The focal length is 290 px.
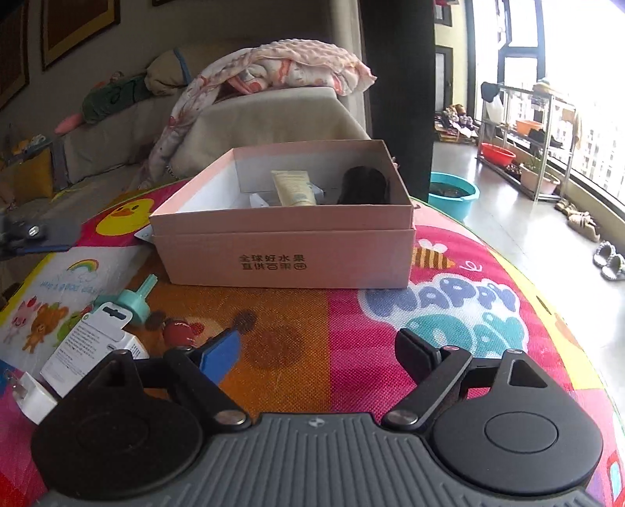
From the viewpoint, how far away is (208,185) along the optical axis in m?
0.292

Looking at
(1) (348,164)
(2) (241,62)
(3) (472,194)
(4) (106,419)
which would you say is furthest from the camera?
(3) (472,194)

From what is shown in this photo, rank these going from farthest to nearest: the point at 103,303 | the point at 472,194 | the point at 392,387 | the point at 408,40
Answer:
the point at 472,194 > the point at 408,40 > the point at 103,303 > the point at 392,387

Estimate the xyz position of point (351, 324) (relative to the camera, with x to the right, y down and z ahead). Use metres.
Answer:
(0.023, 0.040, 0.189)

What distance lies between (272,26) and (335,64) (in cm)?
72.4

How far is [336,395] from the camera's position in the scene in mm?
147

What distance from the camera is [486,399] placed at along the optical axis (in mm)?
58

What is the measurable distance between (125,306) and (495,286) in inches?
11.59

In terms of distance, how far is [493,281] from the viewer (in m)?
0.220

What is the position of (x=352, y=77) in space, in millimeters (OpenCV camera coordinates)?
(75, -391, 517)

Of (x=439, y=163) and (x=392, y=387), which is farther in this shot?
(x=439, y=163)

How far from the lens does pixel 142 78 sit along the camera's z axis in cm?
85.3

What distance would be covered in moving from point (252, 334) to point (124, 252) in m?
0.219

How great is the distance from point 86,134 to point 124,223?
3.725 feet

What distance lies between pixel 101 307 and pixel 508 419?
0.245 m

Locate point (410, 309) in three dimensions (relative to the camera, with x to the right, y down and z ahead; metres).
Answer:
(0.066, 0.032, 0.195)

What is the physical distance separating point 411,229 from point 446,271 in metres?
0.069

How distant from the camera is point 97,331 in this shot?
0.157m

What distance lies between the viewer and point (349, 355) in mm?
169

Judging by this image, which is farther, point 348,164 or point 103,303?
point 348,164

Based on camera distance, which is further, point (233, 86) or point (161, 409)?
point (233, 86)

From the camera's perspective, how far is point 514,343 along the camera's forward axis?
0.536 ft

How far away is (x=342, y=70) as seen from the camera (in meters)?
0.480
